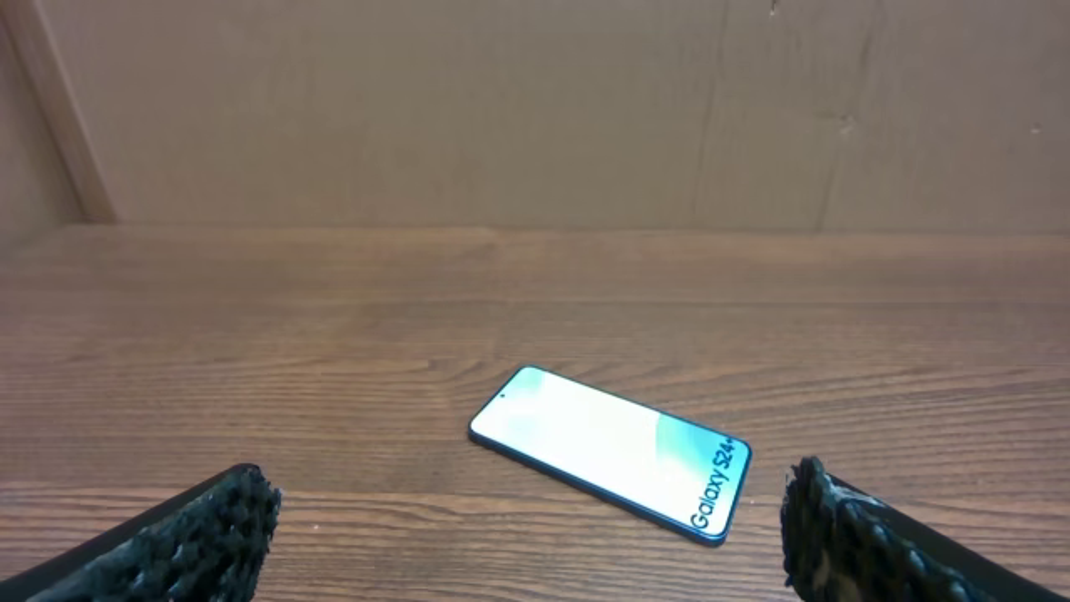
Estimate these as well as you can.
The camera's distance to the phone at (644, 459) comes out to 0.31 m.
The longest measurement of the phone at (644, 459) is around 0.16 m.
